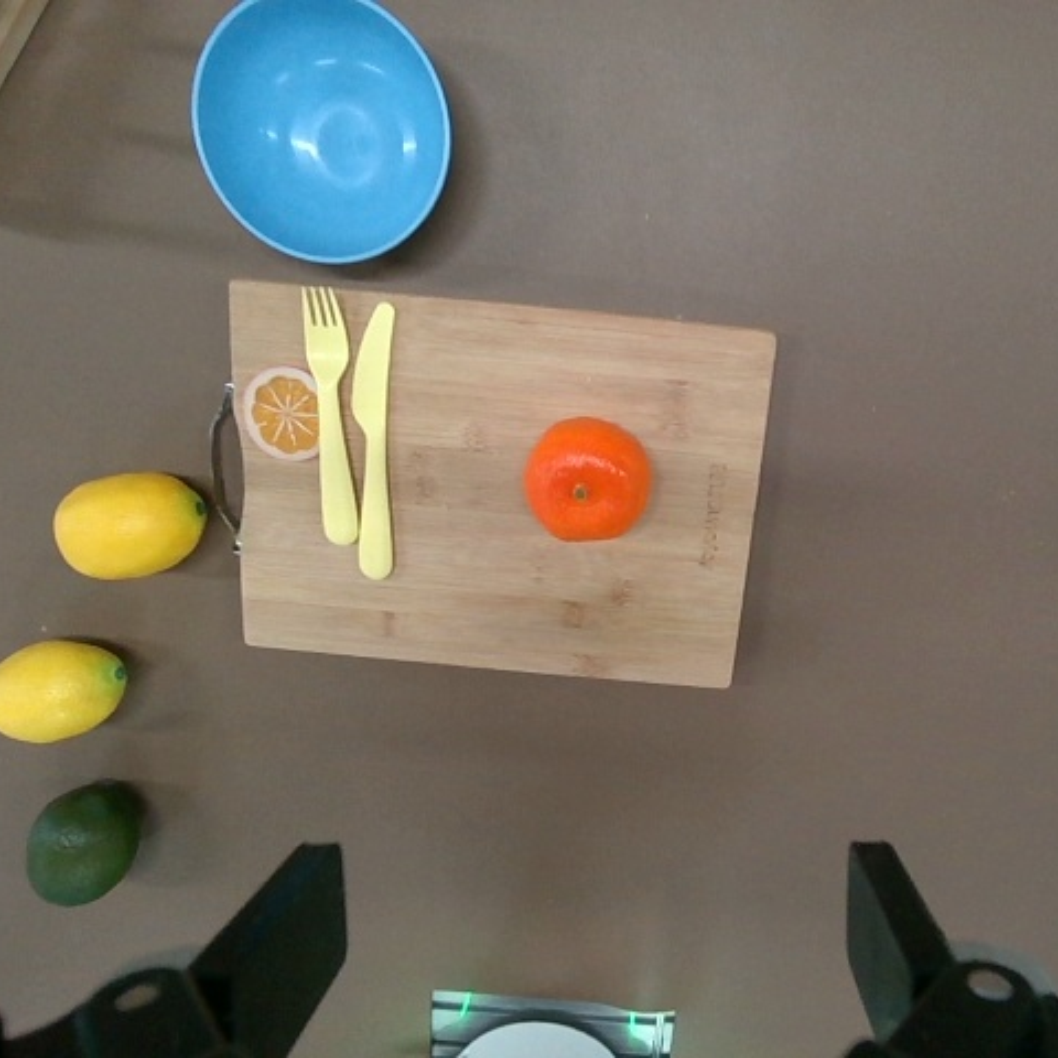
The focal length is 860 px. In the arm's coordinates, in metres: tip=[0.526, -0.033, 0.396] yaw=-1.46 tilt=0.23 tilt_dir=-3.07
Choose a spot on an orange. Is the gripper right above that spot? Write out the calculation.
Orange: pixel (589, 472)
Going straight down, the gripper lands at: (640, 450)
Gap right in the image ≈ -0.029 m
Gap up in the image ≈ -0.005 m
Image right, in the arm's axes = (cos(yaw), sin(yaw)) = (cos(-1.46), sin(-1.46)) = (0.111, -0.994)
Image up, in the arm's axes = (-sin(yaw), cos(yaw)) = (0.994, 0.111)
Move = gap right × image right + gap up × image up = -0.029 × (0.111, -0.994) + (-0.005) × (0.994, 0.111) = (-0.008, 0.028) m
New position = tip + move = (0.526, -0.033) + (-0.008, 0.028) = (0.518, -0.005) m
Length of the move = √((-0.008)² + 0.028²) = 0.029 m
Lined up (within 0.02 m)? 0.029 ≥ 0.02, so no
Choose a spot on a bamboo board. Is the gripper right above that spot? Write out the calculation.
Bamboo board: pixel (486, 594)
Going straight down, the gripper lands at: (640, 450)
Gap right in the image ≈ -0.106 m
Gap up in the image ≈ -0.100 m
Image right, in the arm's axes = (cos(yaw), sin(yaw)) = (cos(-1.46), sin(-1.46)) = (0.111, -0.994)
Image up, in the arm's axes = (-sin(yaw), cos(yaw)) = (0.994, 0.111)
Move = gap right × image right + gap up × image up = -0.106 × (0.111, -0.994) + (-0.100) × (0.994, 0.111) = (-0.111, 0.094) m
New position = tip + move = (0.526, -0.033) + (-0.111, 0.094) = (0.415, 0.061) m
Length of the move = √((-0.111)² + 0.094²) = 0.145 m
Lined up (within 0.02 m)? 0.145 ≥ 0.02, so no
